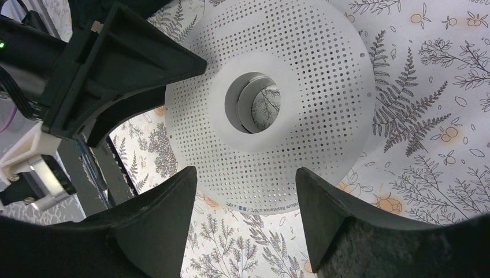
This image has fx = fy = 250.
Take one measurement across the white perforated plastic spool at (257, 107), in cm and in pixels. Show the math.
Actual size: about 19.7 cm
Opposite edges: (165, 107), (374, 107)
Size in the image = 374 - 165 = 209 px
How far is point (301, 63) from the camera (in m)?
0.203
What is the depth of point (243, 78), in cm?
23.6
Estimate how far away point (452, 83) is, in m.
0.215
